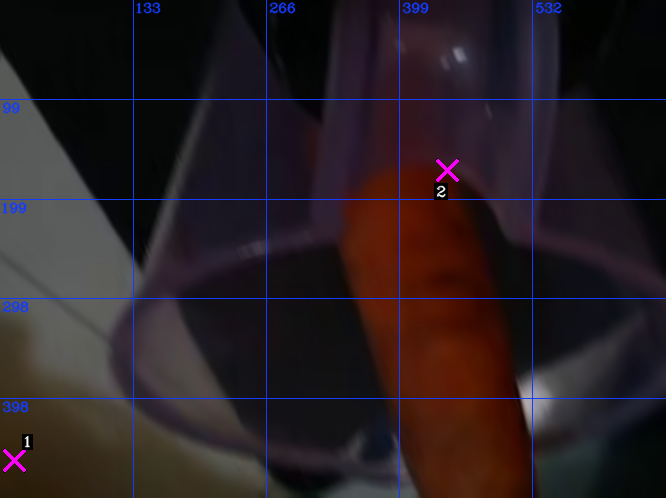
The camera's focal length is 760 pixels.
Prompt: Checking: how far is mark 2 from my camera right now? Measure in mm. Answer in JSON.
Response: {"answer_mm": 78}

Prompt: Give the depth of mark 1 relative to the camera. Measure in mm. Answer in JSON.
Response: {"answer_mm": 970}

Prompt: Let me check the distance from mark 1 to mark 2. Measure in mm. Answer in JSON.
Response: {"answer_mm": 1018}

